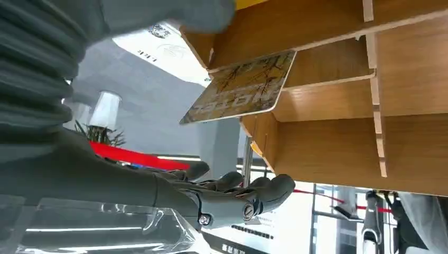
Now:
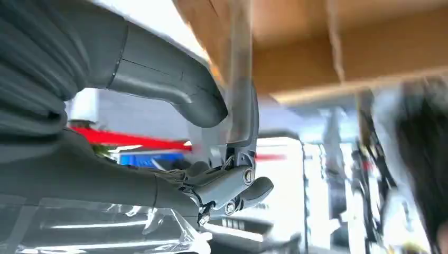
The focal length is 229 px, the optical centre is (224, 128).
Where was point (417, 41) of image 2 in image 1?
out of view
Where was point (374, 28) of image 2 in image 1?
[411, 122]
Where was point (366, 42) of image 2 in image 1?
[402, 135]
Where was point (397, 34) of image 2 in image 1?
[438, 135]
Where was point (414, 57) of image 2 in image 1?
out of view
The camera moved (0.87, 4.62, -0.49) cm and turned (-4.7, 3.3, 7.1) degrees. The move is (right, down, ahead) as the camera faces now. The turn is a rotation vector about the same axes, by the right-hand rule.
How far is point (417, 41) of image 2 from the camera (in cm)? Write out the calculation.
In image 1: out of view, so can't triangulate
Depth ~ 17.0 cm
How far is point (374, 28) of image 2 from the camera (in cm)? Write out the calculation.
In image 1: (411, 122)
Lens distortion: small
Without the rotation = (411, 122) rotated by (4.7, -3.3, -7.1) degrees = (388, 82)
Disparity in y = 82 - 28 = 54 px
Pixels from centre = 82 - 128 = -46 px
Depth = (focal length * move down - pixels from centre * move ahead) / disparity = (229 * 4.62 - (-46) * (-0.49)) / 54 = (1057.98 - 22.54) / 54 = 1035.44 / 54 = 19.2 cm
